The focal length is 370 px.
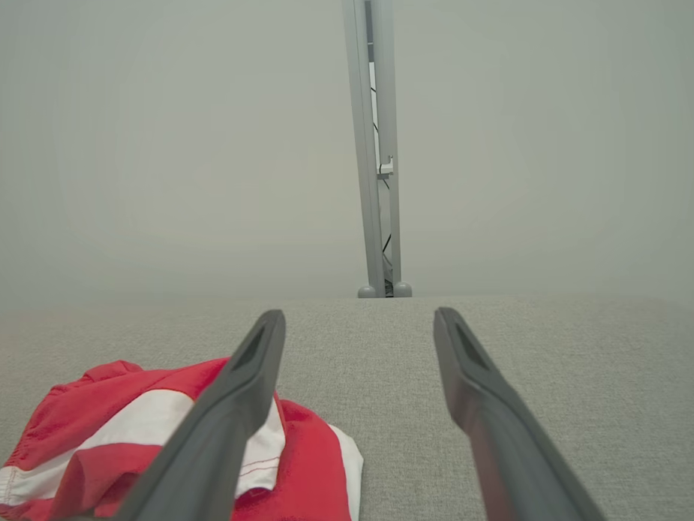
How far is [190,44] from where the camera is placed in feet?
2.15

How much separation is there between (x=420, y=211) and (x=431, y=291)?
183 mm

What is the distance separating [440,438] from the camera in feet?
0.86

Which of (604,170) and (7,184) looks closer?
(604,170)

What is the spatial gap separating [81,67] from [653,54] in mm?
973

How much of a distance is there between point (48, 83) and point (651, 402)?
1.00m

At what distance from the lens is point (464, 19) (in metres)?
0.60

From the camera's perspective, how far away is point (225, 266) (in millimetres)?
817

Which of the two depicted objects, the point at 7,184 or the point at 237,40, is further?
the point at 7,184

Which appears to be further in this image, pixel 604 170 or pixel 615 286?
pixel 615 286

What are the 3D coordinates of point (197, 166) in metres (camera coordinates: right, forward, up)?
(-0.291, 0.737, 0.182)

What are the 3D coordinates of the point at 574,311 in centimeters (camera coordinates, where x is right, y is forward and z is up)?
(26.5, 42.0, -5.9)

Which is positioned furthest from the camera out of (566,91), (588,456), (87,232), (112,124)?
(87,232)

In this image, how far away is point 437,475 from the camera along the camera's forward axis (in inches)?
9.32

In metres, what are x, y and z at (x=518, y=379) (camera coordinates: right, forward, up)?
(0.151, 0.314, -0.105)

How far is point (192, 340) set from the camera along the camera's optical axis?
0.42 m

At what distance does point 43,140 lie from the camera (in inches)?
29.13

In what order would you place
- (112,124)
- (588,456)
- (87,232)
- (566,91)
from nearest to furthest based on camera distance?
(588,456) → (566,91) → (112,124) → (87,232)

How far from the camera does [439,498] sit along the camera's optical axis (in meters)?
0.22

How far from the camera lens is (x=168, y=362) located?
38.2 cm

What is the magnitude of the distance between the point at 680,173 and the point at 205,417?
865mm

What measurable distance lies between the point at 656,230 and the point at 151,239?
101.8cm

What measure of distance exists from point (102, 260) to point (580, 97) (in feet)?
3.30
